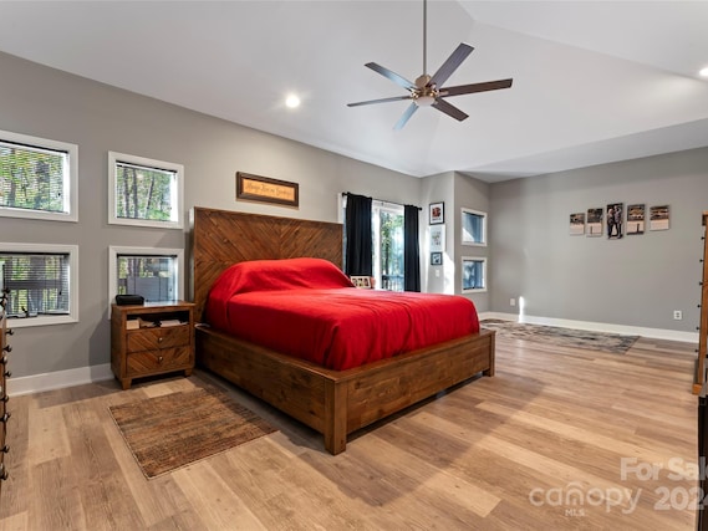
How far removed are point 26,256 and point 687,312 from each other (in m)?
7.82

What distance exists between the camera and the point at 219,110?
390cm

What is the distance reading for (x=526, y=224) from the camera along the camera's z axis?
6.59m

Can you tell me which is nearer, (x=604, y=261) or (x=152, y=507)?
(x=152, y=507)

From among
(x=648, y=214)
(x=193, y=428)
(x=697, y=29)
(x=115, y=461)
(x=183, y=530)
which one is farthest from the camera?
(x=648, y=214)

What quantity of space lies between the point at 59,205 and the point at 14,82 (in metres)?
1.02

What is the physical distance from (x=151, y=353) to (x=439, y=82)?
331 cm

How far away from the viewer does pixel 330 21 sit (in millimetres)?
3262

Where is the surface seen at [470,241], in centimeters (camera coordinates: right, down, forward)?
(227, -46, 674)

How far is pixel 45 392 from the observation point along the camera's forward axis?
113 inches

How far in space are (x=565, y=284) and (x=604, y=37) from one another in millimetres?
4025

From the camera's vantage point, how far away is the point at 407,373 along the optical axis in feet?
8.04

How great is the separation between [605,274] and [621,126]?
7.89ft

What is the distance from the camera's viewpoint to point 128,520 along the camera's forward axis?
1.45 meters

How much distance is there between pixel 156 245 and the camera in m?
3.55

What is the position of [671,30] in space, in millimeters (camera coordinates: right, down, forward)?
(2623, -1945, 2883)

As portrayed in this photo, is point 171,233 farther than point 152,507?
Yes

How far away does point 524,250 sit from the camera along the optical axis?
6613 millimetres

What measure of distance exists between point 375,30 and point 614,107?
2.97m

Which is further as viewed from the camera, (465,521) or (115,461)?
(115,461)

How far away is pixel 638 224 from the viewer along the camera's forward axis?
211 inches

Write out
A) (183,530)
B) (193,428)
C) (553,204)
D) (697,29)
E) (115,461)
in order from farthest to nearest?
1. (553,204)
2. (697,29)
3. (193,428)
4. (115,461)
5. (183,530)

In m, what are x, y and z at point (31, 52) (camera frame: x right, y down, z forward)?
(-2.66, -1.76, 2.83)
